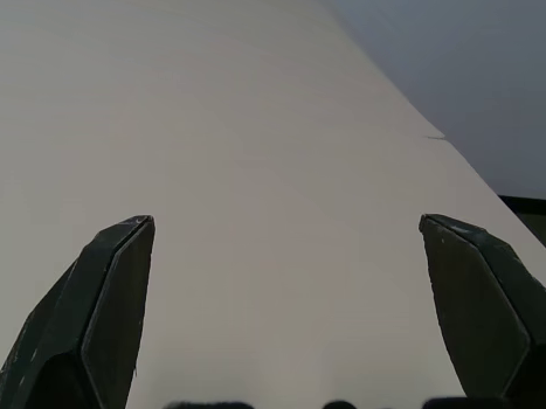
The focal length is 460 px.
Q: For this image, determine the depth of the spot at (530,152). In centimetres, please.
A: 126.5 centimetres
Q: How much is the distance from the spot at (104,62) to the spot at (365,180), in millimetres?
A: 273 millimetres
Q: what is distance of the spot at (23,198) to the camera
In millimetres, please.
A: 258 millimetres
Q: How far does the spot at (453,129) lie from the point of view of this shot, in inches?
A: 45.7 inches
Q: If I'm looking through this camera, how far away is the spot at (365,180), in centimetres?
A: 35.2 centimetres
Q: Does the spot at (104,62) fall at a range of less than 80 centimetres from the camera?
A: yes
